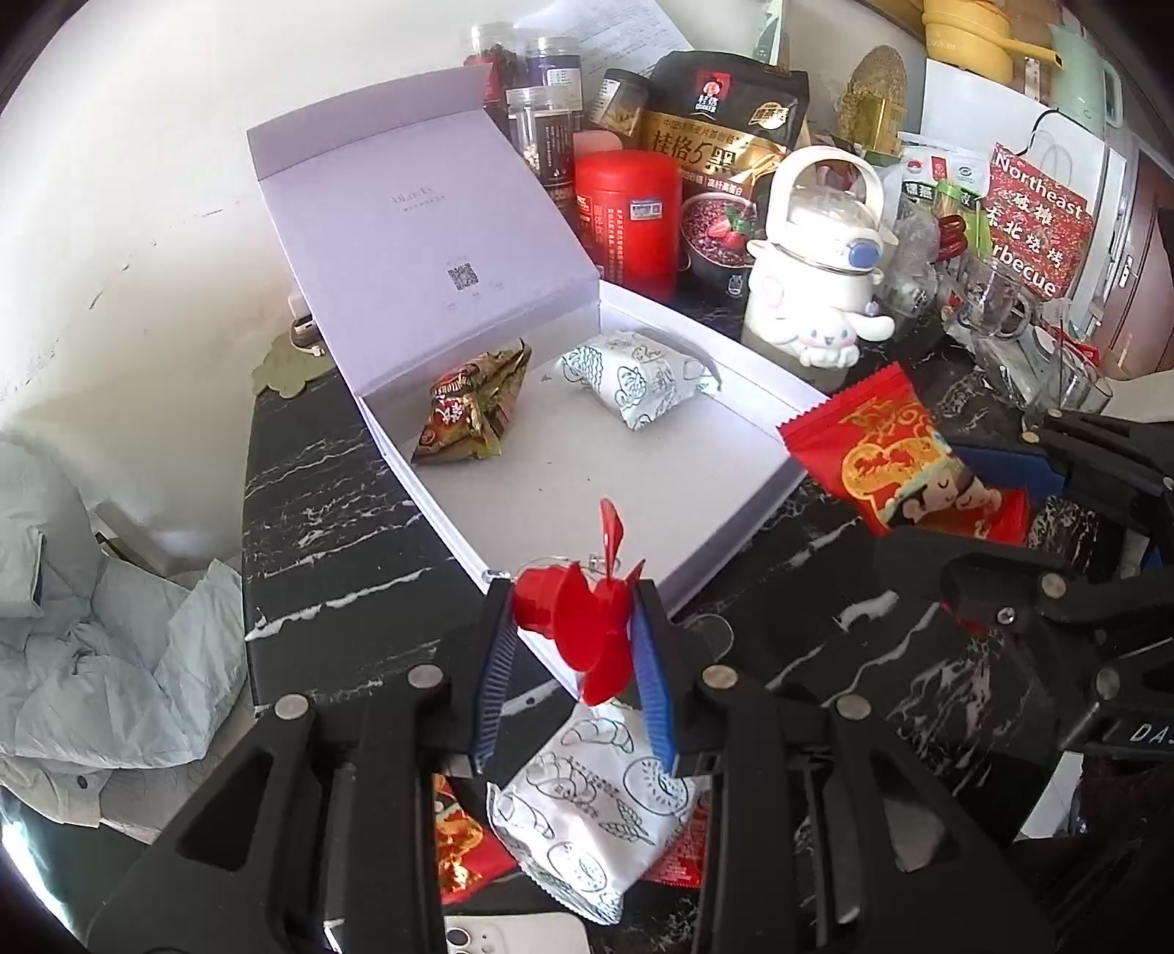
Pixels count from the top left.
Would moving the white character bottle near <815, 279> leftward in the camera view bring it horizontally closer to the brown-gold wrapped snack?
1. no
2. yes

2

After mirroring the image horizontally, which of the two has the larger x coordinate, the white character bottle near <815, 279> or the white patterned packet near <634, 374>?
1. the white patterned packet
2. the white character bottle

1

